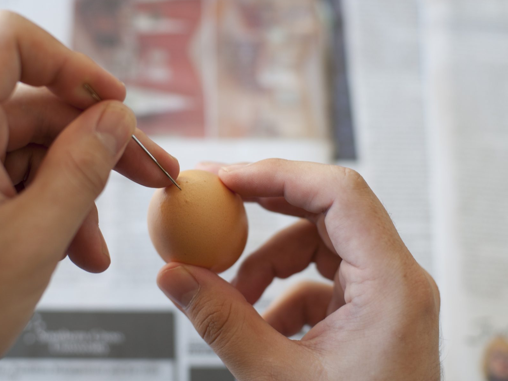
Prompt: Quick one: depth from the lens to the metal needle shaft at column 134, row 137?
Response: 0.205 m.

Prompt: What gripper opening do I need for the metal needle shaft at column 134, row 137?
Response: Best guess: 0.001 m.

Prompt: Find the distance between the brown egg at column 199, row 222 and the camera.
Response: It's roughly 0.220 m from the lens.

